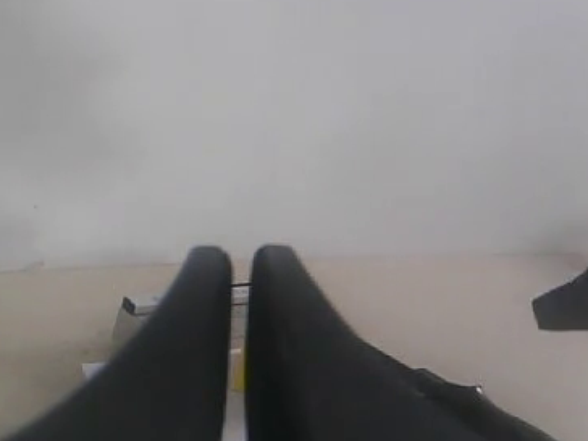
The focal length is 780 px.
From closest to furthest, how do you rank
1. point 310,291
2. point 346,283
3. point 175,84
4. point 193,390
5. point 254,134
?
1. point 193,390
2. point 310,291
3. point 175,84
4. point 254,134
5. point 346,283

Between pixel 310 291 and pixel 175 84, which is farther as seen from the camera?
pixel 175 84

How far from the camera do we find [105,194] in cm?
77.8

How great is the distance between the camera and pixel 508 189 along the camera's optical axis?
1.208 meters

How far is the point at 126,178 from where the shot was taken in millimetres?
785

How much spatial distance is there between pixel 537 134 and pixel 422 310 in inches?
15.55

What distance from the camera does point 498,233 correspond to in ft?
4.083

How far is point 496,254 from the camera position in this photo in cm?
125.9

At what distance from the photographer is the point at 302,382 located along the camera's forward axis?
80 mm

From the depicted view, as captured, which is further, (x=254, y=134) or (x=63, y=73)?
(x=254, y=134)

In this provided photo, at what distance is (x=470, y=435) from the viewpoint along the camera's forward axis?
71mm

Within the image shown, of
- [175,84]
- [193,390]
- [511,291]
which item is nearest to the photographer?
[193,390]

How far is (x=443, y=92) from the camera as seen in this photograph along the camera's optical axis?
1026 mm

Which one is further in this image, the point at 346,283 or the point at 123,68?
the point at 346,283

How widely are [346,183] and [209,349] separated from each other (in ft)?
2.988

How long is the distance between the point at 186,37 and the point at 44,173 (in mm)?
191

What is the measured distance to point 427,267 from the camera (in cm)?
111.0

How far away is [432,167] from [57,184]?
540mm

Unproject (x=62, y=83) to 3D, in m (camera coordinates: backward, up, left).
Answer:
(-0.694, 0.125, 0.213)

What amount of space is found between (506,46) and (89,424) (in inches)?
42.19

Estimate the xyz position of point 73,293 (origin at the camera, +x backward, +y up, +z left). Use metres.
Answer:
(-0.745, -0.069, 0.210)

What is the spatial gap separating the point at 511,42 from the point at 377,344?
0.485 meters

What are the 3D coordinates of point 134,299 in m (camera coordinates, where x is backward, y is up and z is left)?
(-0.665, -0.067, 0.135)
